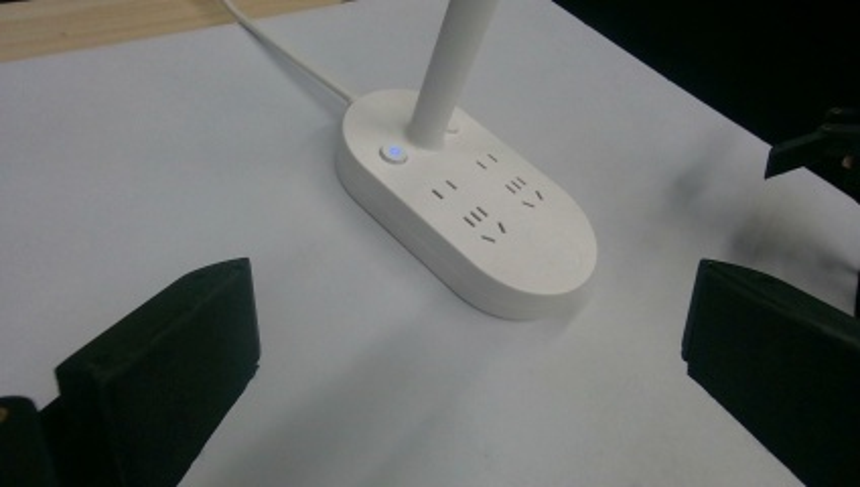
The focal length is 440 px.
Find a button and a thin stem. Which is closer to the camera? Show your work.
Button: at (392, 153), depth ~ 25.5 cm
Thin stem: at (447, 70), depth ~ 23.1 cm
Compare the depths: 23.1 < 25.5
Closer: thin stem
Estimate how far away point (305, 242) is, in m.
0.242
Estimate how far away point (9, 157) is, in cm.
22.1
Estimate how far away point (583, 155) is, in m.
0.374
